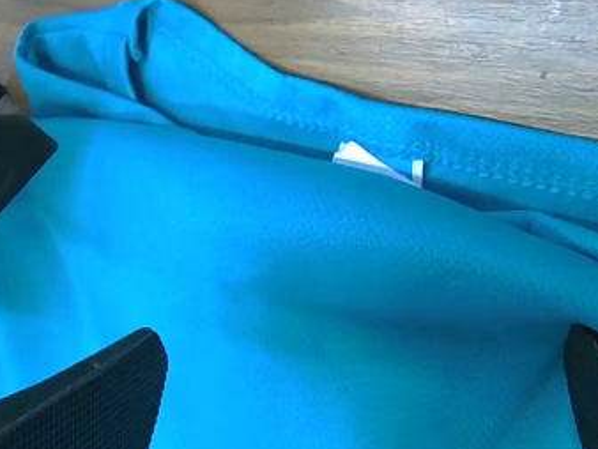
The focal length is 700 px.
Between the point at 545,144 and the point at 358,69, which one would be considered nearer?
the point at 545,144

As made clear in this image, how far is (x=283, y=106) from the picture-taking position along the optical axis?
17.9 cm

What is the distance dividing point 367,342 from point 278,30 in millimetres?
82

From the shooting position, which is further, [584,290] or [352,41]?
[352,41]

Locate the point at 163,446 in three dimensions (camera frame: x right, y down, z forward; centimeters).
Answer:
(-3.9, 6.4, 20.5)

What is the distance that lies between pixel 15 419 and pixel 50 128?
135mm

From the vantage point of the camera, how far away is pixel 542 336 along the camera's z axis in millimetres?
133

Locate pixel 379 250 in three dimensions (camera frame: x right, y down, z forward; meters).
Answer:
(0.017, 0.005, 0.145)

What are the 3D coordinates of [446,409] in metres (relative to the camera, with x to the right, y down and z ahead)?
(0.032, 0.040, 0.147)

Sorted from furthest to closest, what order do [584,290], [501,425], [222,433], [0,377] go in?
[0,377] > [222,433] > [501,425] > [584,290]

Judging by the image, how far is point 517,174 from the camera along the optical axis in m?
0.142

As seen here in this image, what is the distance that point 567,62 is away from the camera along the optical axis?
13.6cm

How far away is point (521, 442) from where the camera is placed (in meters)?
0.141

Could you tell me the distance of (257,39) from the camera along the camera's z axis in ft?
0.608

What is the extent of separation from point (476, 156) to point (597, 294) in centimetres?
4.2

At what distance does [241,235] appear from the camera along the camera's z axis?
169 millimetres

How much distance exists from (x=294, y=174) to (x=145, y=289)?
0.062 m

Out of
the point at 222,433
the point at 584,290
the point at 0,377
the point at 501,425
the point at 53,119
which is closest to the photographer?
the point at 584,290

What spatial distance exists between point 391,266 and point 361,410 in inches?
1.48

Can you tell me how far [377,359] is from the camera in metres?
0.155

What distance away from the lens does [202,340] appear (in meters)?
0.188

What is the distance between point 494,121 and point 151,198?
0.091 meters

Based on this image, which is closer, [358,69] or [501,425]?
[501,425]
